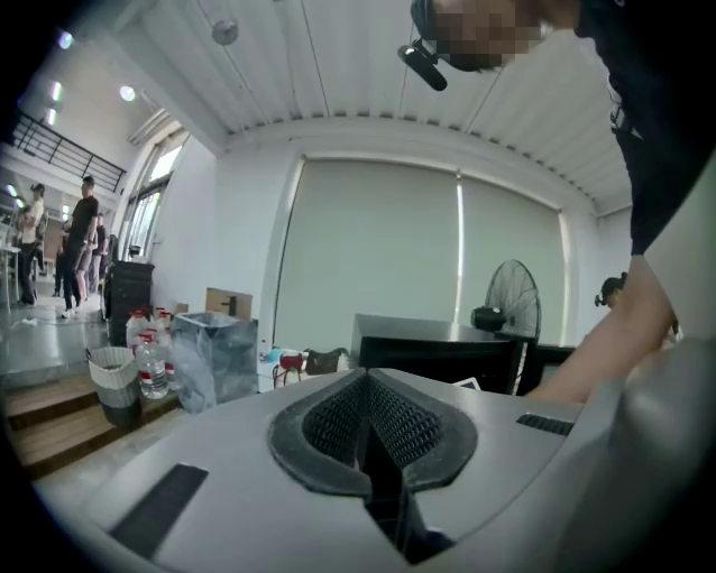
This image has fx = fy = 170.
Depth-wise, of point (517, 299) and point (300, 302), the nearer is point (517, 299).
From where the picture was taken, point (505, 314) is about 84 cm away.
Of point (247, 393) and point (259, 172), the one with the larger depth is point (259, 172).
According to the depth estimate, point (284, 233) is 158 cm from the camera.
